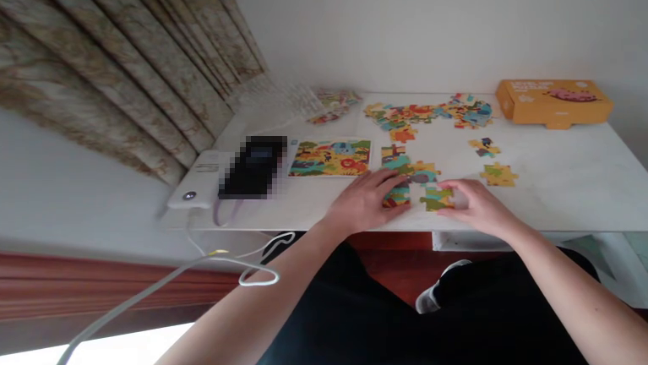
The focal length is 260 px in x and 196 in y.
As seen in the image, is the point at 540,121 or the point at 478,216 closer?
the point at 478,216

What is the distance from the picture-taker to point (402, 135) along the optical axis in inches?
21.78

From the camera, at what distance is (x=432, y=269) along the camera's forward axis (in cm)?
110.6

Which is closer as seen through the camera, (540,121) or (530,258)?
(530,258)

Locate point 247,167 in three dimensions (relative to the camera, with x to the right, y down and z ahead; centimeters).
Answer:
(-14.5, -4.7, 59.8)

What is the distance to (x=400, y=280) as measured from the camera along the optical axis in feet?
3.681

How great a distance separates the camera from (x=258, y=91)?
0.582 meters

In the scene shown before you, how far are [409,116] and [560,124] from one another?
35.7 centimetres

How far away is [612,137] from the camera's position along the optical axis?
42.8 centimetres

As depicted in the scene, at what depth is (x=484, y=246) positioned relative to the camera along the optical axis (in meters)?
0.768

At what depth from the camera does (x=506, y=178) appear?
1.455 feet

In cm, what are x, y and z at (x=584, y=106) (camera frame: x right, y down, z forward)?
(57.5, -21.3, 42.9)

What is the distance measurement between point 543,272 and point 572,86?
21.94 inches

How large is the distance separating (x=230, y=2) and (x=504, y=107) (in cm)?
63.4

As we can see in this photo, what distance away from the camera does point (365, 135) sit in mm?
576

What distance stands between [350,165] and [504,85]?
446mm

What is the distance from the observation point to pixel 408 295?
109.9 cm

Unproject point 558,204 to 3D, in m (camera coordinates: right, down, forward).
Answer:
(0.407, 0.062, 0.393)

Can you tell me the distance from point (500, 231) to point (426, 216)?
122mm

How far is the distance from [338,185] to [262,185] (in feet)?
0.480

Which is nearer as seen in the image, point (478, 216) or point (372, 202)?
point (478, 216)
